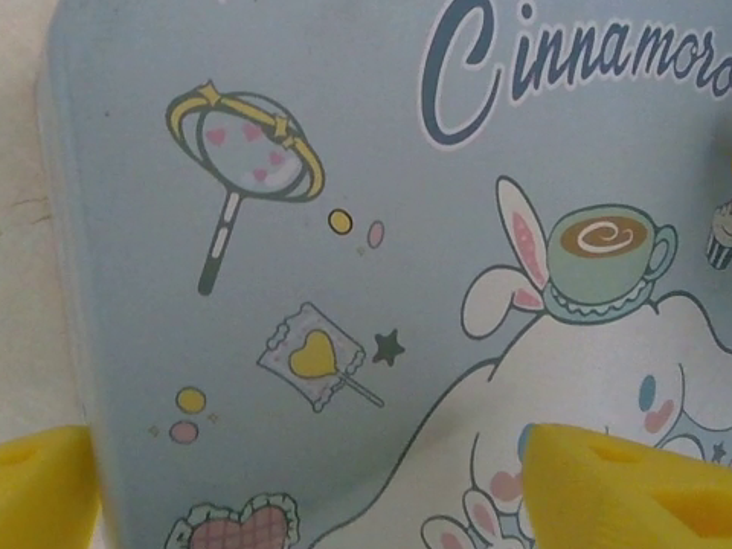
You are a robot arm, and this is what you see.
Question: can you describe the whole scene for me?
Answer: a pale blue item with a rounded corner fills most of the view, resting on a light beige surface. it's printed with a white cartoon character with a teacup on its head, plus a lollipop, hearts, dots and a star. two yellow gripper fingers poke in from the lower left and lower right.

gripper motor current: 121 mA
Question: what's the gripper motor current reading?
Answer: the gripper motor current is 121 mA.

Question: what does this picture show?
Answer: a close-up of a pale blue surface with rounded corners, printed with cute cartoon drawings, with yellow gripper fingers at the bottom edges.

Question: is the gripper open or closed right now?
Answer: it's open

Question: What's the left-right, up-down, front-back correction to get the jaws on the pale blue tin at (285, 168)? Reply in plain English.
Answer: 0.004 m left, 0.045 m up and 0.006 m forward, relative to the hand.

